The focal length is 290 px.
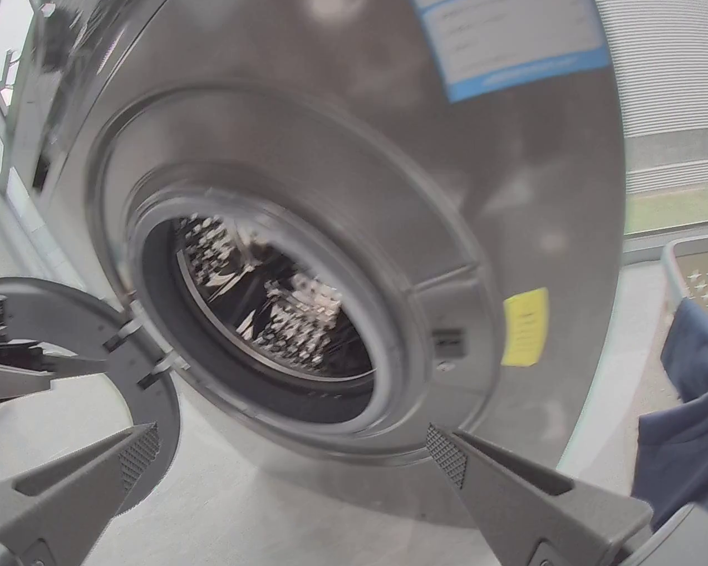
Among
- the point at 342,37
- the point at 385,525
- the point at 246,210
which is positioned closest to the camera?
the point at 342,37

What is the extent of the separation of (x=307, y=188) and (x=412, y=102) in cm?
7.2

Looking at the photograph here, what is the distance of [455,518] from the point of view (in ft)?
1.274

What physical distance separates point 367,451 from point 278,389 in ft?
0.498

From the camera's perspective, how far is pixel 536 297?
0.141m

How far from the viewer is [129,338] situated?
30.9 cm

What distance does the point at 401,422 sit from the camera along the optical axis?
10.47 inches

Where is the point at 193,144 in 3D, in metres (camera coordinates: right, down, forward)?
(-0.099, -0.090, 0.155)

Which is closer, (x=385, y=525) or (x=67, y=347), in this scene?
(x=67, y=347)

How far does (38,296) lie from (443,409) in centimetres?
46.9

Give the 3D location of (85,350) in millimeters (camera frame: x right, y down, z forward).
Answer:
(-345, 94, 270)

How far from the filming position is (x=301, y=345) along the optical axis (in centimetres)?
55.7

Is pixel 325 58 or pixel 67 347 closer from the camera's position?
pixel 325 58

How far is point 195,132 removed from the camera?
14.7 centimetres

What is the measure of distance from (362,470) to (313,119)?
0.414m

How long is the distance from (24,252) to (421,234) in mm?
3983

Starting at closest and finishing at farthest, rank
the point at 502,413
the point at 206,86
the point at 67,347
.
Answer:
the point at 206,86 → the point at 502,413 → the point at 67,347

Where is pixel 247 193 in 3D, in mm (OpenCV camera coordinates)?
(-63, -55, 165)

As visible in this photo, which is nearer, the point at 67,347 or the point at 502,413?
the point at 502,413

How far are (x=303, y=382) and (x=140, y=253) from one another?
279 mm

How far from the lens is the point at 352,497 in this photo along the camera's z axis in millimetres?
476

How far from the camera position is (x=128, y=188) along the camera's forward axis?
19.7 centimetres

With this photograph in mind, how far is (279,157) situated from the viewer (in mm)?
146
